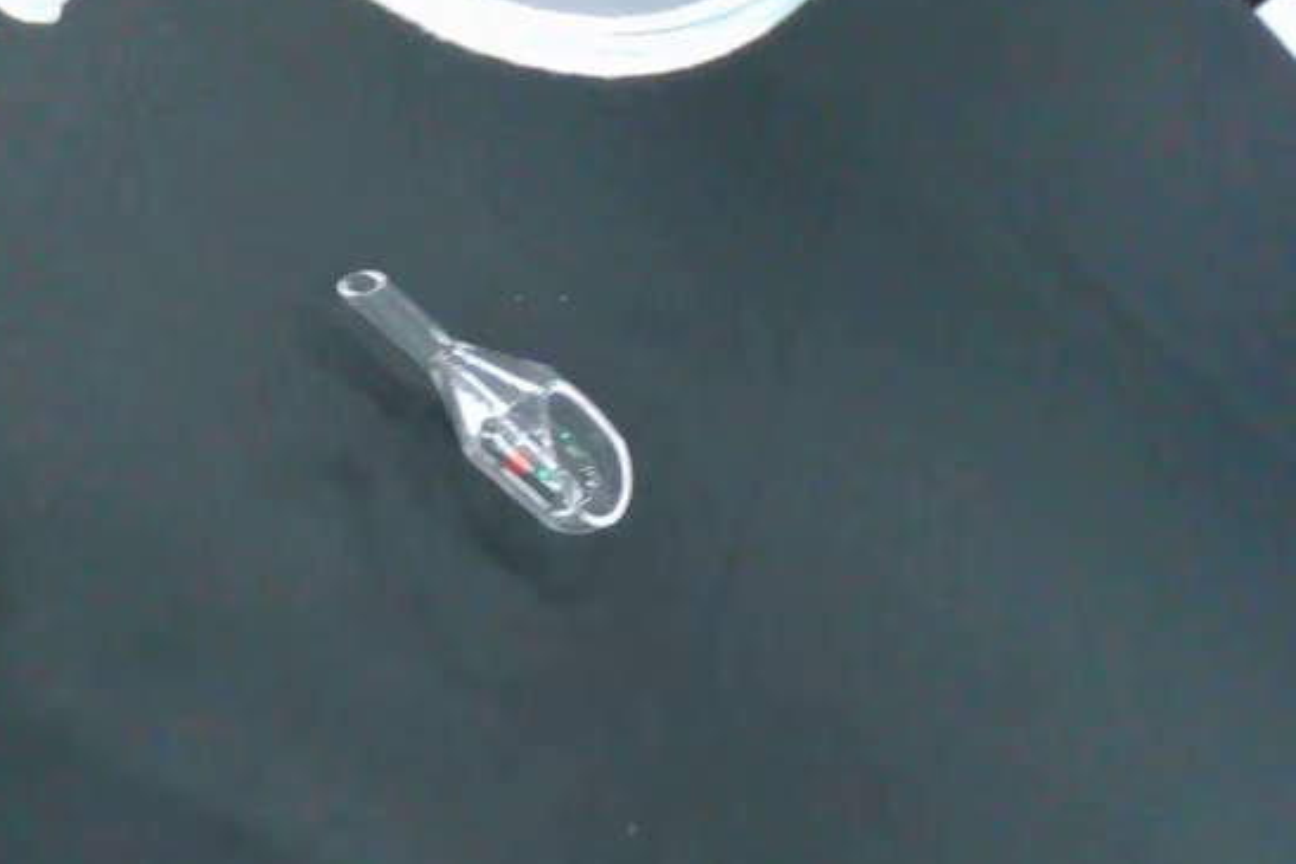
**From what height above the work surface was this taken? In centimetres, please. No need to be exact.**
34 cm

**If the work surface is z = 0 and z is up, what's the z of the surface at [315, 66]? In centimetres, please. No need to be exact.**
0 cm

